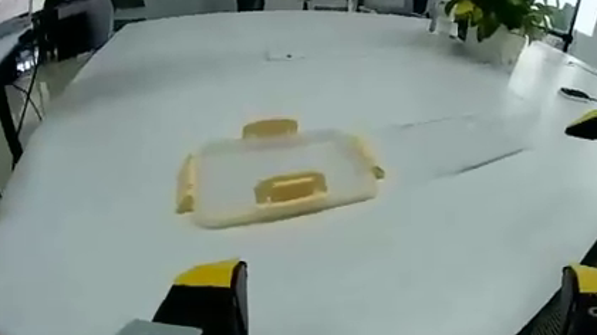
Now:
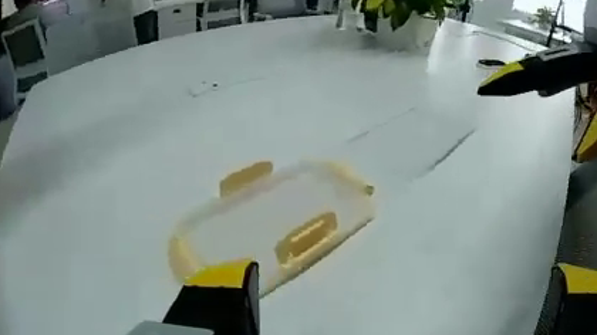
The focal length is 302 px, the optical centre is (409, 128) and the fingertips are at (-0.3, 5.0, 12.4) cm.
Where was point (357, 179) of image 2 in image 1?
[371, 158]
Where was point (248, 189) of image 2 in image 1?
[269, 141]
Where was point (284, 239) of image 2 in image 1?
[267, 181]
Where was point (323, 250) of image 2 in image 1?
[308, 207]
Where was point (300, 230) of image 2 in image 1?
[285, 179]
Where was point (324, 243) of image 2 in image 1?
[310, 200]
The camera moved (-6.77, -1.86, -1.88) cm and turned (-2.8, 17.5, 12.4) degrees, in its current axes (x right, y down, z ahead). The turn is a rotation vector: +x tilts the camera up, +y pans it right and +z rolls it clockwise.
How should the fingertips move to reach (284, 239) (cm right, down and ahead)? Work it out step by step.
Match in image 1: (267, 181)
Lens distortion: large, but it mostly cancels out here
With the camera's turn undone = (267, 181) rotated by (2.8, -17.5, -12.4) degrees = (152, 222)
Shift in x = 152 - 284 = -132 px
Pixels from centre = 152 - 409 = -257 px
Depth = (focal length × move right - pixels from centre × move ahead) / shift = (302 × (-6.77) - (-257) × (-1.88)) / (-132) = (-2044.54 - 483.16) / (-132) = -2527.7 / (-132) = 19.1 cm
Right of the camera ≈ -8.9 cm
Down from the camera ≈ 7.9 cm
Offset = (right, down, depth) - fingertips = (-8.9, 7.9, 19.1) - (-0.3, 5.0, 12.4) = (-8.6, 2.9, 6.7) cm
Between the fingers? no
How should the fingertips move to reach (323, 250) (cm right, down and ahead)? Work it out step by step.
Match in image 1: (308, 207)
Lens distortion: large, but it mostly cancels out here
With the camera's turn undone = (308, 207) rotated by (2.8, -17.5, -12.4) degrees = (215, 236)
Shift in x = 215 - 323 = -108 px
Pixels from centre = 215 - 409 = -194 px
Depth = (focal length × move right - pixels from centre × move ahead) / shift = (302 × (-6.77) - (-194) × (-1.88)) / (-108) = (-2044.54 - 364.72) / (-108) = -2409.26 / (-108) = 22.3 cm
Right of the camera ≈ -7.0 cm
Down from the camera ≈ 9.9 cm
Offset = (right, down, depth) - fingertips = (-7.0, 9.9, 22.3) - (-0.3, 5.0, 12.4) = (-6.7, 4.9, 9.9) cm
Between the fingers? no
